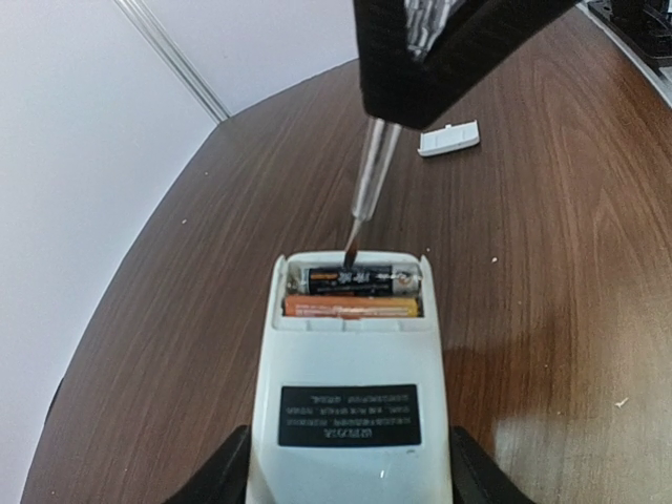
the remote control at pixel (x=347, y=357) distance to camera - 3.8 in
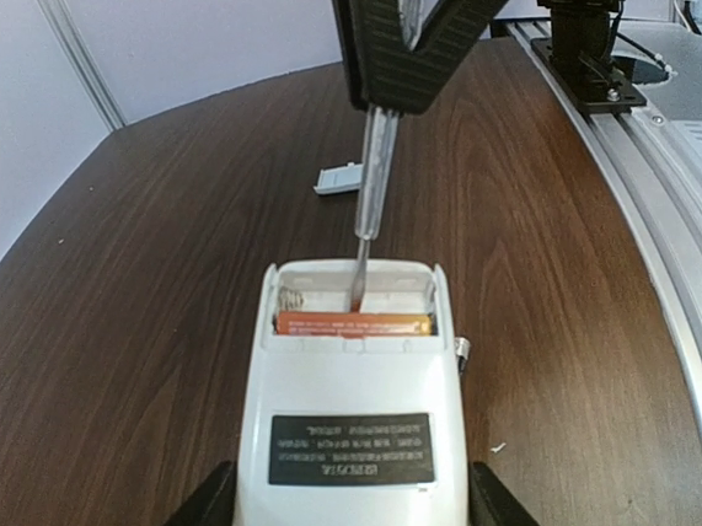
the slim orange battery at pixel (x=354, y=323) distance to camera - 4.4 in
